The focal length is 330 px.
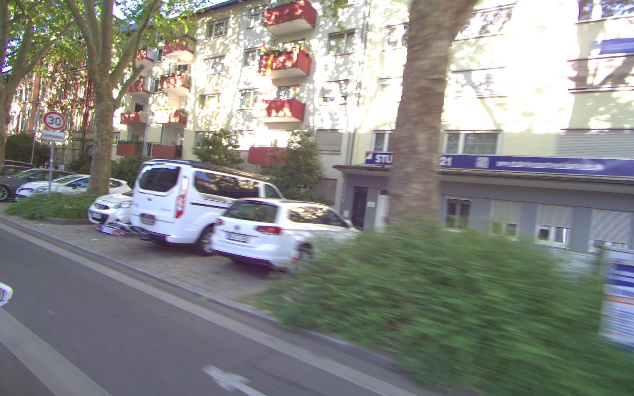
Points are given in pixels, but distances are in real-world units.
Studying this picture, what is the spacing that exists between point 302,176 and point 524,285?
1372cm

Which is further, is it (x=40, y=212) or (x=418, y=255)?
(x=40, y=212)

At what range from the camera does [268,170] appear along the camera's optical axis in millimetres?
21395

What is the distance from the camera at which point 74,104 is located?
1426 inches

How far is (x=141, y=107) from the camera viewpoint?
31479 mm

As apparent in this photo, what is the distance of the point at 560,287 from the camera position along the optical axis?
11.8 feet

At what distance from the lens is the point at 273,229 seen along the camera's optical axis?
5756mm

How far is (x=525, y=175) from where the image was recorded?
45.8 ft

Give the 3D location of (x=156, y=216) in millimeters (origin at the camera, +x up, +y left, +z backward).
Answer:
(-211, 3482, -7003)

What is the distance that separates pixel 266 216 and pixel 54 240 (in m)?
5.55

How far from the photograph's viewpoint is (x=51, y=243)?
23.6ft

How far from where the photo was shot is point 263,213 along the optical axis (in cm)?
598

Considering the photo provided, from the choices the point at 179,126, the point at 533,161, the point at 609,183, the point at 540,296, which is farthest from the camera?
the point at 179,126

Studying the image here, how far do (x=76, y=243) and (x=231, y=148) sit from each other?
55.2 feet

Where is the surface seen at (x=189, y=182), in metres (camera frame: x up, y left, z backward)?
(0.50, 2.77, -6.99)

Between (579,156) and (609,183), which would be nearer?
(609,183)

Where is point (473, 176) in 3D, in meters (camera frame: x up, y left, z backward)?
(1.20, -6.39, -13.44)

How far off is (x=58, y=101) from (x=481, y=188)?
150 ft

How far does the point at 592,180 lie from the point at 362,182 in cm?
954

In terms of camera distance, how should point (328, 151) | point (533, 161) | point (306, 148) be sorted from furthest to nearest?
point (328, 151) > point (306, 148) > point (533, 161)

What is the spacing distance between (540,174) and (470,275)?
36.9 ft

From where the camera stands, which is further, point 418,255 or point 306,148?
point 306,148

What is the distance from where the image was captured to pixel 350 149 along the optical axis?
60.3ft
